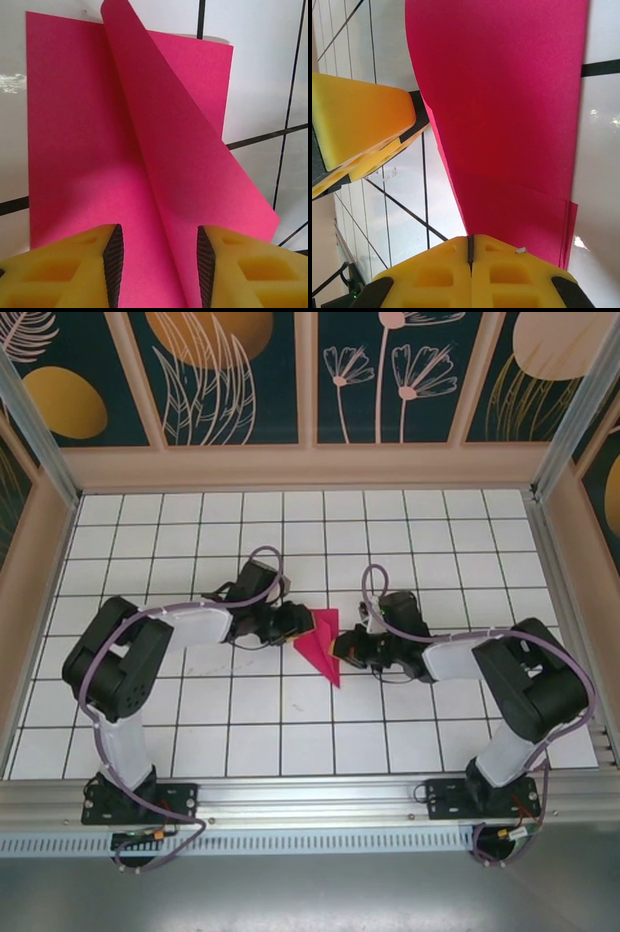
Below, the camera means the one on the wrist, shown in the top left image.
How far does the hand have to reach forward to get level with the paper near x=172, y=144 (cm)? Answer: About 1.8 centimeters.
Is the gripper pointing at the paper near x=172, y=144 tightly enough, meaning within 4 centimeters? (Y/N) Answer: Y.
